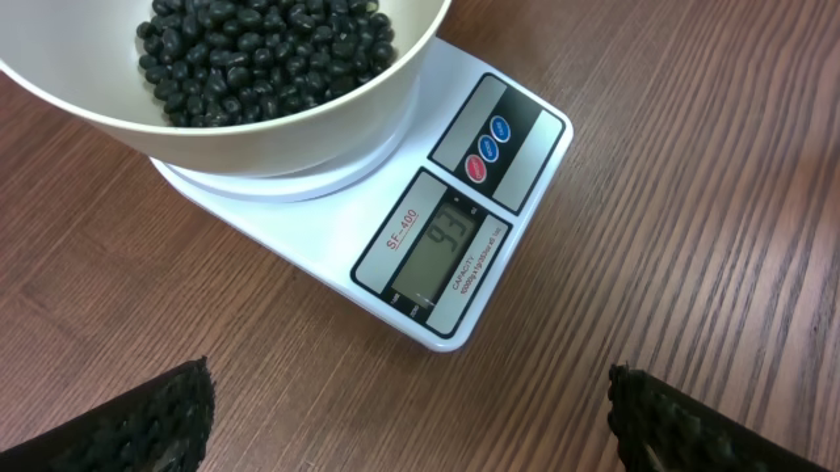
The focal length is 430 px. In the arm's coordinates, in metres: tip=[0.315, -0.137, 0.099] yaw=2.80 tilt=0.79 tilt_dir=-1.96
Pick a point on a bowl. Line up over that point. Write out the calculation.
Bowl: at (71, 47)
Going straight down, the gripper lands at: (406, 387)
Offset right in the image ≈ -0.140 m
Offset up in the image ≈ 0.128 m
Image right, in the arm's axes = (cos(yaw), sin(yaw)) = (cos(2.80), sin(2.80)) = (-0.942, 0.335)
Image up, in the arm's axes = (-sin(yaw), cos(yaw)) = (-0.335, -0.942)
Move = offset right × image right + offset up × image up = -0.140 × (-0.942, 0.335) + 0.128 × (-0.335, -0.942) = (0.089, -0.167) m
Goal = tip + move = (0.315, -0.137) + (0.089, -0.167) = (0.404, -0.304) m
Length of the move = √(0.089² + (-0.167)²) = 0.189 m
Already lined up (within 0.02 m)? 0.189 ≥ 0.02, so no
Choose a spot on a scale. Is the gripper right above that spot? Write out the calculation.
Scale: at (400, 220)
Going straight down, the gripper lands at: (406, 387)
Offset right in the image ≈ -0.005 m
Offset up in the image ≈ 0.077 m
Image right, in the arm's axes = (cos(yaw), sin(yaw)) = (cos(2.80), sin(2.80)) = (-0.942, 0.335)
Image up, in the arm's axes = (-sin(yaw), cos(yaw)) = (-0.335, -0.942)
Move = offset right × image right + offset up × image up = -0.005 × (-0.942, 0.335) + 0.077 × (-0.335, -0.942) = (-0.021, -0.074) m
Goal = tip + move = (0.315, -0.137) + (-0.021, -0.074) = (0.294, -0.211) m
Length of the move = √((-0.021)² + (-0.074)²) = 0.077 m
Lined up (within 0.02 m)? 0.077 ≥ 0.02, so no
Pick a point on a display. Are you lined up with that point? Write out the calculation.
Display: at (448, 236)
Going straight down, the gripper lands at: (406, 387)
Offset right in the image ≈ 0.018 m
Offset up in the image ≈ 0.071 m
Image right, in the arm's axes = (cos(yaw), sin(yaw)) = (cos(2.80), sin(2.80)) = (-0.942, 0.335)
Image up, in the arm's axes = (-sin(yaw), cos(yaw)) = (-0.335, -0.942)
Move = offset right × image right + offset up × image up = 0.018 × (-0.942, 0.335) + 0.071 × (-0.335, -0.942) = (-0.041, -0.061) m
Goal = tip + move = (0.315, -0.137) + (-0.041, -0.061) = (0.274, -0.198) m
Length of the move = √((-0.041)² + (-0.061)²) = 0.073 m
Lined up (within 0.02 m)? 0.073 ≥ 0.02, so no
